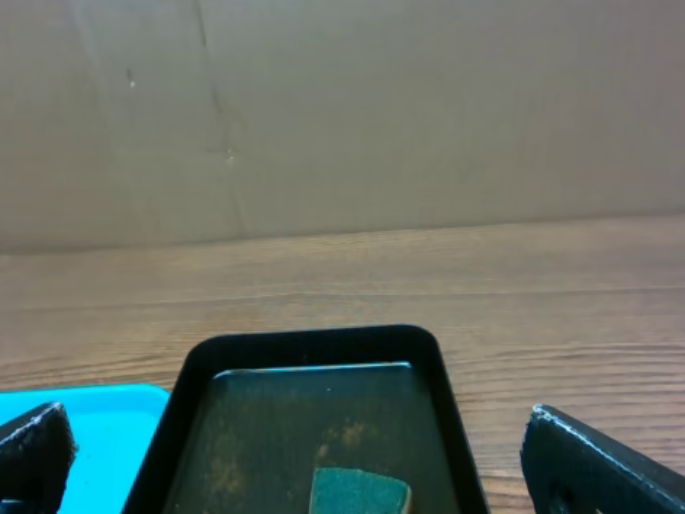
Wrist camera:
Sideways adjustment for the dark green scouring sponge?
3.1 cm to the right.
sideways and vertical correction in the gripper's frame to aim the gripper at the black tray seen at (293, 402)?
0.2 cm to the left; 17.5 cm down.
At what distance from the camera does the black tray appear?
35.3 cm.
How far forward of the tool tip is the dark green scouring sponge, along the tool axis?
10.2 cm.
